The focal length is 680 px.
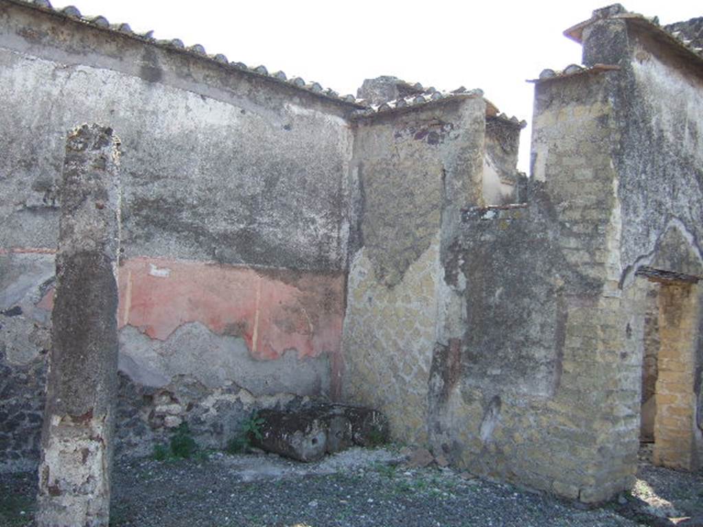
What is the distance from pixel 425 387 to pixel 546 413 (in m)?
1.37

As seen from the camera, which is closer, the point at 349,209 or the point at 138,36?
the point at 138,36

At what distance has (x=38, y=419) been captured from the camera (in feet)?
18.3

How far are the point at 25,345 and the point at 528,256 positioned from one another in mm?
4236

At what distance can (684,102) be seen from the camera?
6.30 metres

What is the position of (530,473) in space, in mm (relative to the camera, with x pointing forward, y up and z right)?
(5656, -1748, 1486)

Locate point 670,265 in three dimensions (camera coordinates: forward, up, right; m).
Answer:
(6.08, -0.02, 2.85)

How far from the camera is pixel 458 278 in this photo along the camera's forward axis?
641cm

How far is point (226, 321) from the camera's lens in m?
6.68

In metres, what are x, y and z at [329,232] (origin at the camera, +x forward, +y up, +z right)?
(7.47, 0.34, -0.24)

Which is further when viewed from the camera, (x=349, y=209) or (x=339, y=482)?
(x=349, y=209)

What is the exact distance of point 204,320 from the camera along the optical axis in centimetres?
654

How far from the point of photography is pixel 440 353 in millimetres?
6535

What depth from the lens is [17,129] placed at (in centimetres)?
556

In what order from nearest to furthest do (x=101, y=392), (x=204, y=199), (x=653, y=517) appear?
(x=101, y=392) → (x=653, y=517) → (x=204, y=199)

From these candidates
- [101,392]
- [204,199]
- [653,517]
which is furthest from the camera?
[204,199]

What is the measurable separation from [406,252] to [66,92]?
347 centimetres

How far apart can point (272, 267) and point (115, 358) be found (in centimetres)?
297

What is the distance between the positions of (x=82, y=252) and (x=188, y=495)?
87.0 inches

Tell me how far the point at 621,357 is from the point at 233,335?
3561mm

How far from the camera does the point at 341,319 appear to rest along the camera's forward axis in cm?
752

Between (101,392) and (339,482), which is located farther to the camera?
(339,482)

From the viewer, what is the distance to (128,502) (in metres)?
4.92
